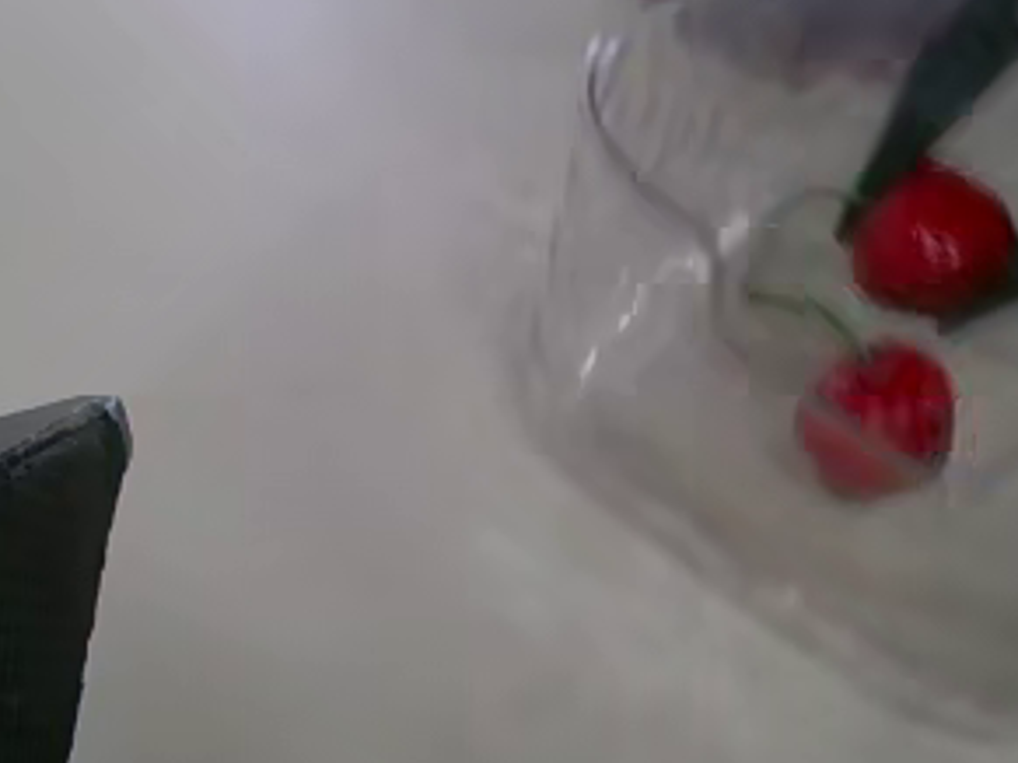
What width must the gripper clear to close on the held cherry at (932, 236)?
1) 5.2 centimetres
2) 3.1 centimetres
2
